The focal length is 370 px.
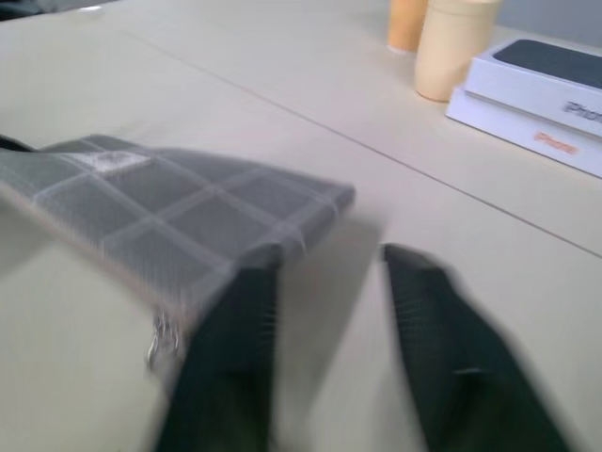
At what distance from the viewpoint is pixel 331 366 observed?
0.490ft

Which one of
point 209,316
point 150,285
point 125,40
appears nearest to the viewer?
point 209,316

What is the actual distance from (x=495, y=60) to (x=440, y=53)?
0.062 m

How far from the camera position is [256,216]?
150 millimetres

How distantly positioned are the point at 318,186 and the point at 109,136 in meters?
0.197

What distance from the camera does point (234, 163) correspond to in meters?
0.196

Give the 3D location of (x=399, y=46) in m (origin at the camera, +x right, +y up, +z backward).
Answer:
(0.124, 0.215, -0.444)

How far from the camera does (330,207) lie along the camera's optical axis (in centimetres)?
16.1

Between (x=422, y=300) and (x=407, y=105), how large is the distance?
12.14 inches

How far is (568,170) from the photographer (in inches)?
10.56

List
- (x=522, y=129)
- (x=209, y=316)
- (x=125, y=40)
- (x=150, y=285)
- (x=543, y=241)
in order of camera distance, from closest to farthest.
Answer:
(x=209, y=316)
(x=150, y=285)
(x=543, y=241)
(x=522, y=129)
(x=125, y=40)

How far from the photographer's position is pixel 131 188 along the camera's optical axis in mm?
163

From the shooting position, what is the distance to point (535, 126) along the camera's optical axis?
28.8 centimetres

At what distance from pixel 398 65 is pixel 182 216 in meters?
0.352

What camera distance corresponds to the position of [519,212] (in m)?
0.234

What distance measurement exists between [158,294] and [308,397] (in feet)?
0.240

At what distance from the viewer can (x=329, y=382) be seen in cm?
14.5

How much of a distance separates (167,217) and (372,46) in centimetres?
39.8

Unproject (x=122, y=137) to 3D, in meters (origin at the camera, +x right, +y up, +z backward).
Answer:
(-0.134, 0.069, -0.285)

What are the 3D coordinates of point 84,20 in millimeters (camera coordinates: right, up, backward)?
(-302, 292, -523)

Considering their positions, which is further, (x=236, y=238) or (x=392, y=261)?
(x=236, y=238)

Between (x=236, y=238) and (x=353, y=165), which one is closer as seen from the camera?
(x=236, y=238)

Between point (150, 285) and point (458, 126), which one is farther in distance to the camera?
point (458, 126)
